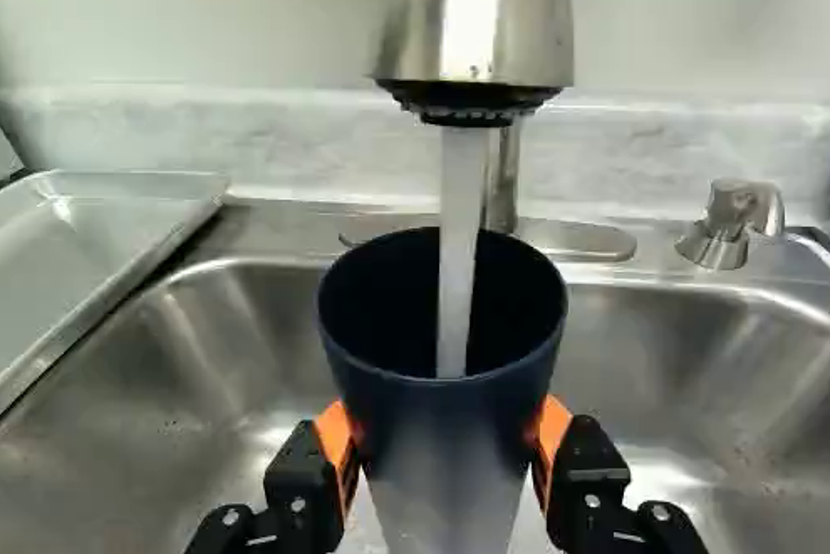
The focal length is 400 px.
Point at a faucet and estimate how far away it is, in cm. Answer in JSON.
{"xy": [477, 12], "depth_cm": 8.5}
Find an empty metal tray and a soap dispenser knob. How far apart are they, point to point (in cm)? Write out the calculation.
Empty metal tray: at (49, 287), depth ≈ 31.7 cm
Soap dispenser knob: at (728, 225), depth ≈ 31.7 cm
Gap in the image plane ≈ 54.9 cm
Depth gap = 31.7 - 31.7 = 0.0 cm
Total distance = √(gap in the image plane² + depth gap²) = √(54.9² + 0.0²) = 54.9 cm
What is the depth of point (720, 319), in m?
0.320
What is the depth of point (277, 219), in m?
0.397
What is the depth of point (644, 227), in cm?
37.3
